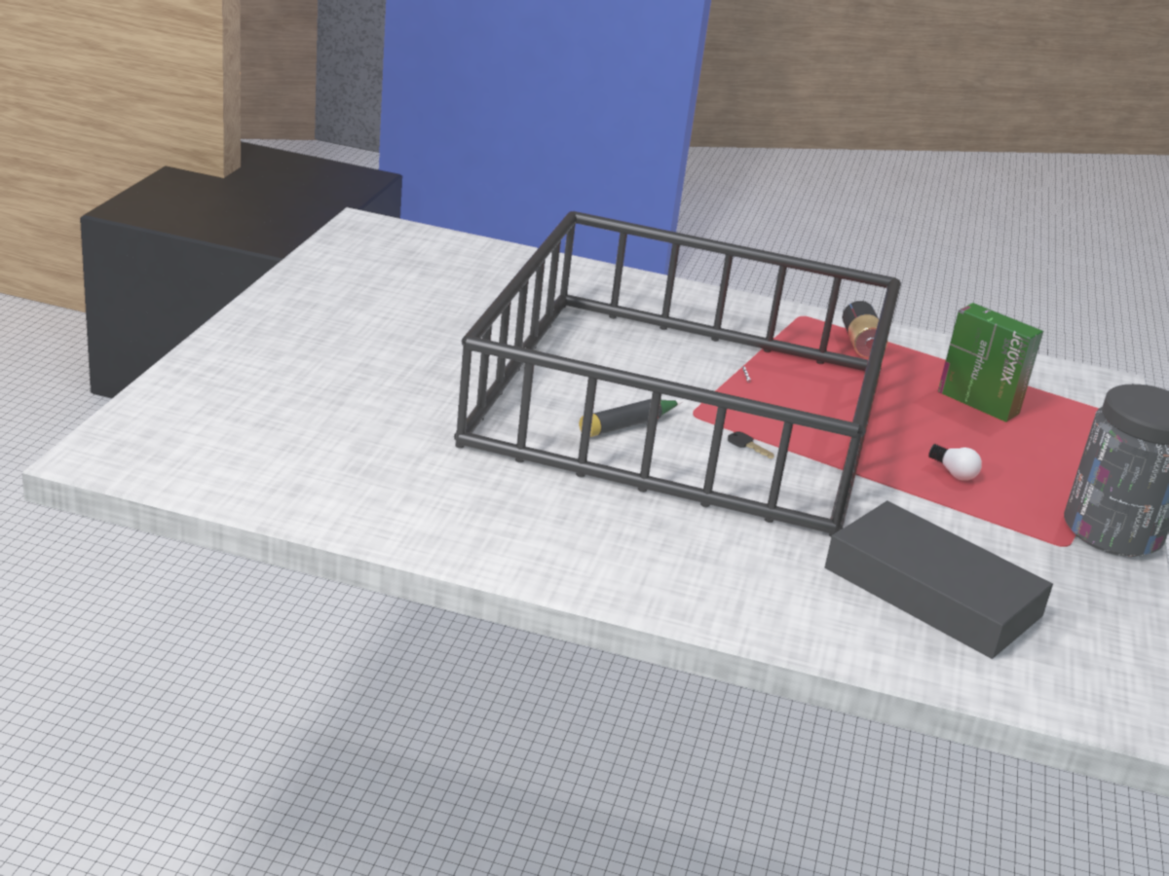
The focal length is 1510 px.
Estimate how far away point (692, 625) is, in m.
1.048
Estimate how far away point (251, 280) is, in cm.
232.9
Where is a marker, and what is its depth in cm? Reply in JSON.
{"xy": [625, 416], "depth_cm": 126.4}
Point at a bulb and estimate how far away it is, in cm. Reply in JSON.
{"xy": [958, 460], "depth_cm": 124.9}
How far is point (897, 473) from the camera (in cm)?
126.1
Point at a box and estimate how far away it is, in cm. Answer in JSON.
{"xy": [939, 577], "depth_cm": 107.9}
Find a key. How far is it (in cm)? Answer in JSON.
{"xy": [747, 441], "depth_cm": 127.3}
